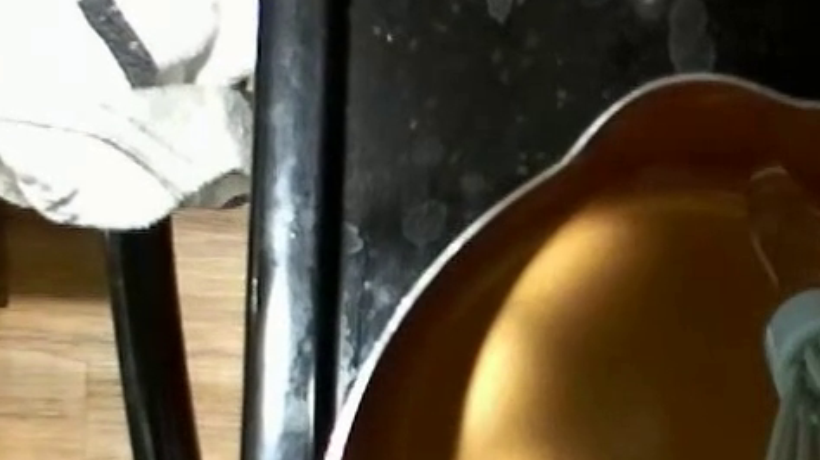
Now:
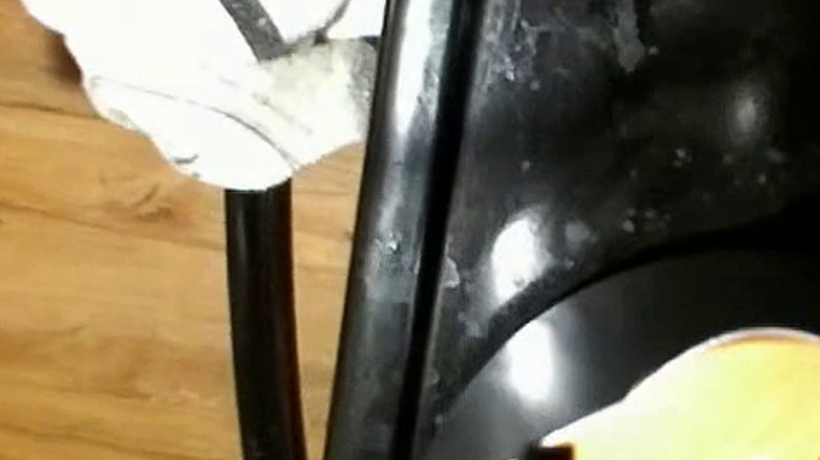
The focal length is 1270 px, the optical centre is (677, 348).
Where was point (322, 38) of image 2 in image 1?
[192, 78]
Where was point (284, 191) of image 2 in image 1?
[166, 235]
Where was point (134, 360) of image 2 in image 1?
out of view
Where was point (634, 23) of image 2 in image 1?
out of view
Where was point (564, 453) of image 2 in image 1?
moved
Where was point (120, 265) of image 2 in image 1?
out of view
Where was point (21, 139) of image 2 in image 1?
out of view
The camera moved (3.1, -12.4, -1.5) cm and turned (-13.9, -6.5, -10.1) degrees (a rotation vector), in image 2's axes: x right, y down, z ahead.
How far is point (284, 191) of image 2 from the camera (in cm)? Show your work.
In image 1: (166, 235)
Lens distortion: small
With the camera's turn undone = (166, 235) rotated by (13.9, 6.5, 10.1) degrees = (357, -156)
Shift in y = -156 - 191 = -347 px
Pixels from centre = -156 - 348 = -504 px
Depth = (focal length * move down - pixels from centre * move ahead) / shift = (1270 * (-12.4) - (-504) * (-1.5)) / (-347) = (-15748 - 756) / (-347) = -16504 / (-347) = 47.6 cm
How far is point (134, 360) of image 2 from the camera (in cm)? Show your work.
In image 1: out of view, so can't triangulate
Estimated depth ~ 141.3 cm
